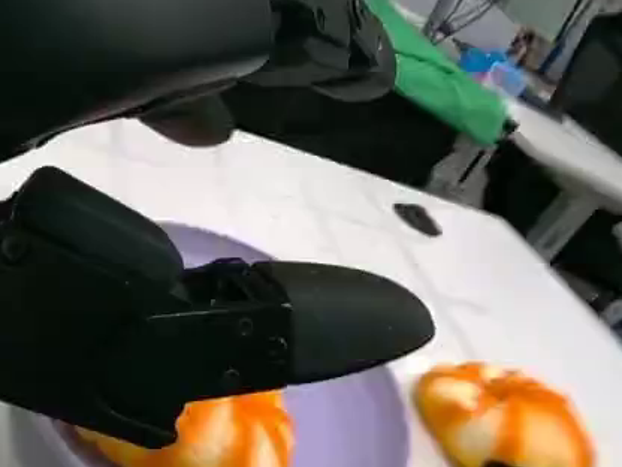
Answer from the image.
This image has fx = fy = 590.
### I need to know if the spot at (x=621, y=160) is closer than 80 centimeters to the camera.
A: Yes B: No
B

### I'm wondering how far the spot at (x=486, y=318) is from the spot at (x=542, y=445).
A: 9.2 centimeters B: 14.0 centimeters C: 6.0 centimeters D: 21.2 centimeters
D

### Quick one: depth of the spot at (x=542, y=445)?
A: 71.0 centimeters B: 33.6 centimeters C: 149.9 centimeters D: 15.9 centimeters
B

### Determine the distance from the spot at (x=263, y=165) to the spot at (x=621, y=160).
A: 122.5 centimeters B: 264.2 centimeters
A

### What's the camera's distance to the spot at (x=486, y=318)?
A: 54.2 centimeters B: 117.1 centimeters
A

